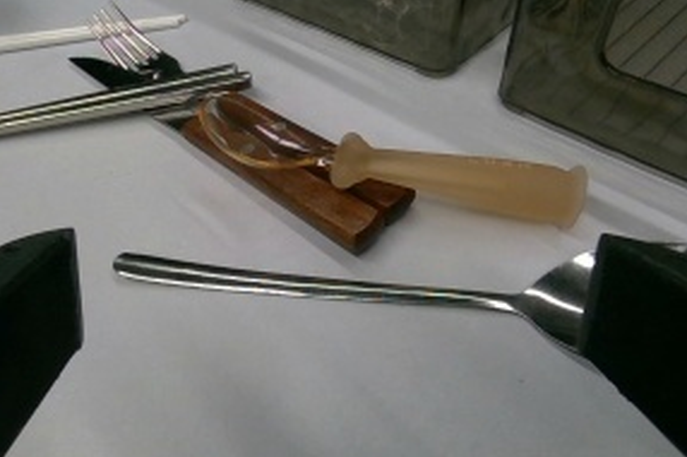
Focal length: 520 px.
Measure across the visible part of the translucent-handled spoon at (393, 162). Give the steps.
True span ≈ 13.6 cm
Endpoints: (202, 122), (583, 202)
Span in the image = sqrt((583 - 202)^2 + (202 - 122)^2) = 389 px
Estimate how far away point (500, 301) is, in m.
0.16
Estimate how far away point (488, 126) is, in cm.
20.6
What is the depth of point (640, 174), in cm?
18.1
